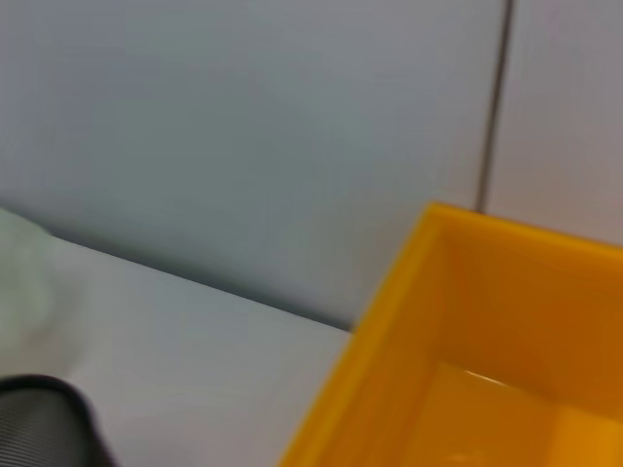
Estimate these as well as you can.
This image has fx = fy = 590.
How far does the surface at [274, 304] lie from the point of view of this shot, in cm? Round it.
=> 47 centimetres
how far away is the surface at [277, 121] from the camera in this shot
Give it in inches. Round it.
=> 14 inches
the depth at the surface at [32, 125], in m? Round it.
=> 0.45 metres
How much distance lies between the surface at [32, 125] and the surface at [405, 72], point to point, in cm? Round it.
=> 30 centimetres
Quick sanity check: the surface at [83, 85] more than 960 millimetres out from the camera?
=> no
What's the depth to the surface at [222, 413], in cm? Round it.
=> 37 centimetres
